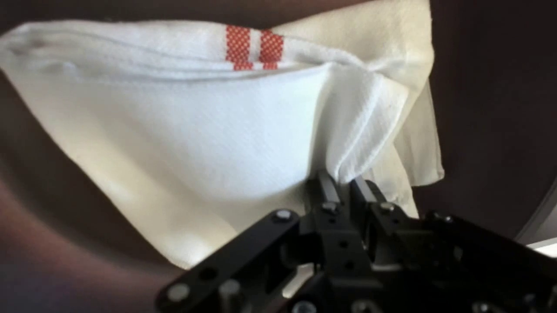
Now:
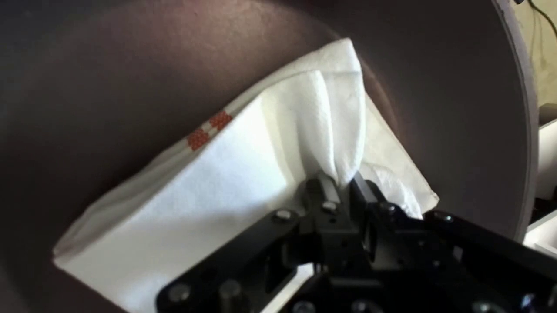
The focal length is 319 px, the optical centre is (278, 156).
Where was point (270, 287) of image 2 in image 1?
on the gripper
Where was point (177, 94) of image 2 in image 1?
out of view
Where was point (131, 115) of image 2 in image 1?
out of view
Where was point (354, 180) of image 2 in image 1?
moved
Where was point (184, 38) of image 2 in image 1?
out of view
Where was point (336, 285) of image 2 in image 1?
on the gripper
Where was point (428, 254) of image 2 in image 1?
on the gripper
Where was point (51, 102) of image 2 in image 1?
out of view
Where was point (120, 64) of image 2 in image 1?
out of view
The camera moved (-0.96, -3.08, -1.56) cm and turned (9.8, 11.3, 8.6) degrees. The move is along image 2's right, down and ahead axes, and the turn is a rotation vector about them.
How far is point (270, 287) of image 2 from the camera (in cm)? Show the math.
Match in image 1: it moves with the camera, so can't triangulate
Depth by eye ~ 11.3 cm
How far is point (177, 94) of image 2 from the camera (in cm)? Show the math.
Match in image 1: out of view, so can't triangulate
Depth by eye ~ 15.5 cm
